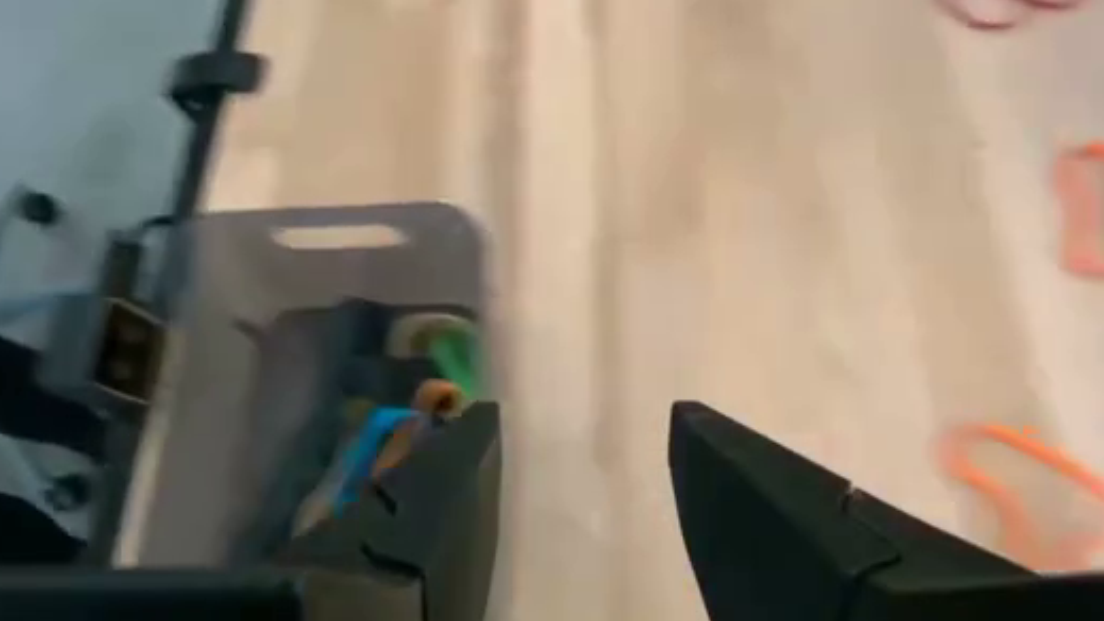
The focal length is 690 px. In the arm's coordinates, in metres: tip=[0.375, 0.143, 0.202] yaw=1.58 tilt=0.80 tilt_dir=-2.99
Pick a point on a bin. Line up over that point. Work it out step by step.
Bin: at (324, 286)
Where the gripper would land: (610, 551)
Gap right in the picture ≈ -0.131 m
Gap up in the picture ≈ 0.121 m
Picture right, in the arm's axes = (cos(yaw), sin(yaw)) = (cos(1.58), sin(1.58)) = (-0.009, 1.000)
Picture up, in the arm's axes = (-sin(yaw), cos(yaw)) = (-1.000, -0.009)
Move = gap right · picture right + gap up · picture up = -0.131 · (-0.009, 1.000) + 0.121 · (-1.000, -0.009) = (-0.120, -0.132) m
Target = tip + move = (0.375, 0.143) + (-0.120, -0.132) = (0.255, 0.011) m
Length of the move = √((-0.120)² + (-0.132)²) = 0.178 m
Already lined up (within 0.02 m)? 0.178 ≥ 0.02, so no
